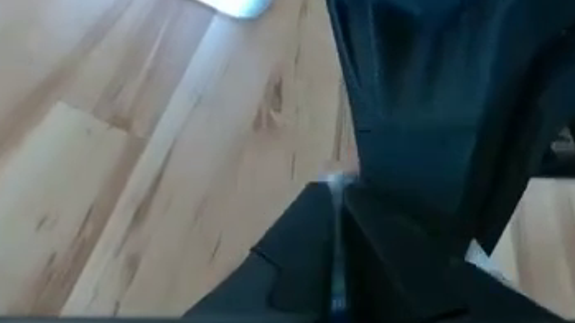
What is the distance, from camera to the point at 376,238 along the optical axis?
82 millimetres

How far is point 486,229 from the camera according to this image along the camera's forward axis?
0.114 metres

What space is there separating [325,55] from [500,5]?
0.838 ft

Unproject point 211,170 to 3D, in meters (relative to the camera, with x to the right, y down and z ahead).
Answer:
(-0.036, 0.004, 0.257)

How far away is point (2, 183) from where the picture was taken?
208 millimetres

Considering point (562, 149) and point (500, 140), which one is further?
point (562, 149)

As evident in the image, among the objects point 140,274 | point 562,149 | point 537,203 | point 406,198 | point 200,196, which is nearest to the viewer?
point 406,198

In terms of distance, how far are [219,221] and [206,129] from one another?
2.05 inches

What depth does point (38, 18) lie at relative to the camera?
0.262 meters

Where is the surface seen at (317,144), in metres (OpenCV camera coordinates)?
(0.017, -0.010, 0.302)

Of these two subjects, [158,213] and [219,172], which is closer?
[158,213]

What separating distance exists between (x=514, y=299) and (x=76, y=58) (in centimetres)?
24.3

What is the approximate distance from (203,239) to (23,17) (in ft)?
0.465

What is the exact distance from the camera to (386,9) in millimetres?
118

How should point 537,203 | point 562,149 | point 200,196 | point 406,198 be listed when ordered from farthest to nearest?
point 537,203 → point 200,196 → point 562,149 → point 406,198

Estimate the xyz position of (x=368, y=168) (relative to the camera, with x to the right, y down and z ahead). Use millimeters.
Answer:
(17, 1, 115)

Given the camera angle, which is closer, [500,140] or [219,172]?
[500,140]

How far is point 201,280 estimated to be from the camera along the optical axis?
223 millimetres

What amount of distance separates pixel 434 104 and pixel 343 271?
0.128 ft

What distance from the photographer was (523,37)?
109 millimetres

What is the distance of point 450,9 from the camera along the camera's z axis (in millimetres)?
110

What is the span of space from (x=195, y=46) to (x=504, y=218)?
0.225 metres

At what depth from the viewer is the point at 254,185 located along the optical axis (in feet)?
0.868
